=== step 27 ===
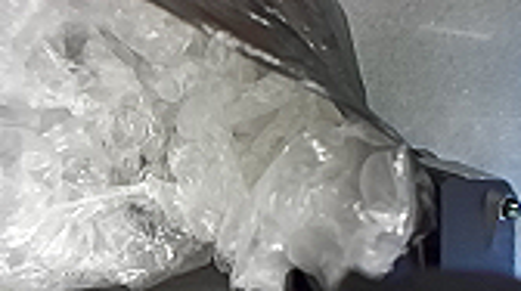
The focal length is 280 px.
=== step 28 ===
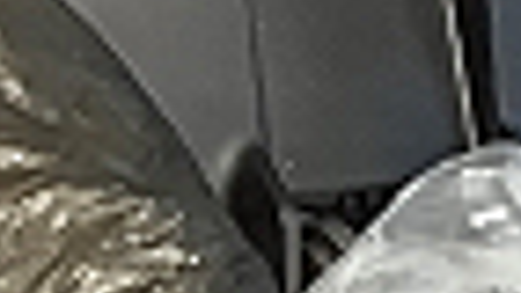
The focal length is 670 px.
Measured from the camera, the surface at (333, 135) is 49cm away.
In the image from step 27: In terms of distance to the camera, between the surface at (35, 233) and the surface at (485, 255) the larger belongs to the surface at (485, 255).
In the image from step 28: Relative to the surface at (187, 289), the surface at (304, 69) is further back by 36cm.
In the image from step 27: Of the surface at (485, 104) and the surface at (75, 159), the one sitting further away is the surface at (485, 104).
